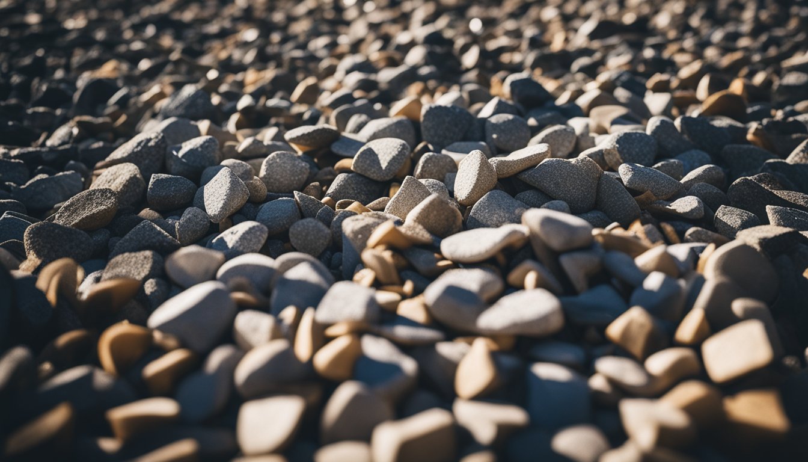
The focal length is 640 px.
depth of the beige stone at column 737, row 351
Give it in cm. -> 20.6cm
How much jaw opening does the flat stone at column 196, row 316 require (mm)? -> 31mm
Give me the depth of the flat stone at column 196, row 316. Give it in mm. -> 223mm
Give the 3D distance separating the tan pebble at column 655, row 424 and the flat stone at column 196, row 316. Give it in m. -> 0.151m
